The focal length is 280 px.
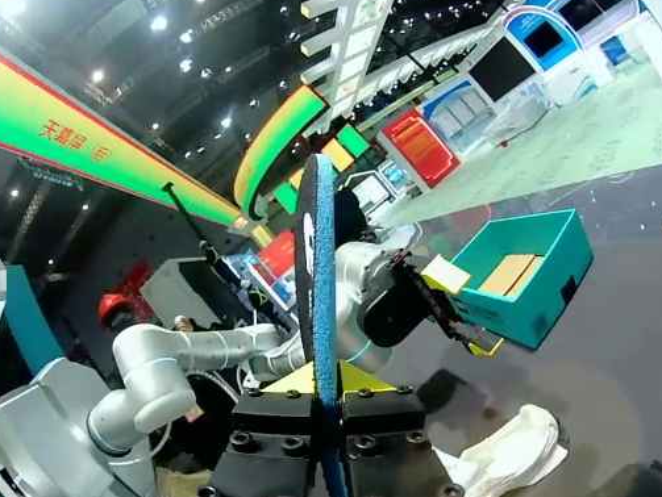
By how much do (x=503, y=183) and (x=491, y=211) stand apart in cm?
76.4

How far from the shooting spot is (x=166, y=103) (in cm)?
446.0

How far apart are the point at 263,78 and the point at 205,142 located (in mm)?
2183

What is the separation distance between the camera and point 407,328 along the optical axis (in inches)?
12.82

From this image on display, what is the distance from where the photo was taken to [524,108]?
463.4 centimetres

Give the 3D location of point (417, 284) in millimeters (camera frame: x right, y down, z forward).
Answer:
(100, 41, 310)

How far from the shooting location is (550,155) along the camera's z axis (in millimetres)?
2977

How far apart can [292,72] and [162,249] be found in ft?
19.499

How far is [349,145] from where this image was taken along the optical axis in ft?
25.418

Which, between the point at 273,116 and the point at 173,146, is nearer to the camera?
the point at 173,146

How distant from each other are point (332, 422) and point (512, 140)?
706.5cm

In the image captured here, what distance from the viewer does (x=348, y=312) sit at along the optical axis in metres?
0.430

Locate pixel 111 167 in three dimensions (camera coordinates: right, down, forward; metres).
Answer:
(-4.688, -1.809, 4.433)

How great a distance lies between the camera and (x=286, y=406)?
3.13 inches

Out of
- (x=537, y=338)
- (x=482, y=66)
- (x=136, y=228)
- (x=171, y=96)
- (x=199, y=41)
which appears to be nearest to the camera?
(x=537, y=338)

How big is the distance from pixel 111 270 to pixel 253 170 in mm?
5088

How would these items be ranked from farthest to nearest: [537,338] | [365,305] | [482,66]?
[482,66] → [537,338] → [365,305]

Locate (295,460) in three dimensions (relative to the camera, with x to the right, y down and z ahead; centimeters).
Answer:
(-1.0, 6.1, 6.3)

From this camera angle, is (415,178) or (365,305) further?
(415,178)

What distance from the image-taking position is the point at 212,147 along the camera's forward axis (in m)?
6.603

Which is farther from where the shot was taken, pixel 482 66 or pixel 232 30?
pixel 482 66

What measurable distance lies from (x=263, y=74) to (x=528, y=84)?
618.6 cm

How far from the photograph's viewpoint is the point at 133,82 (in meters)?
3.480
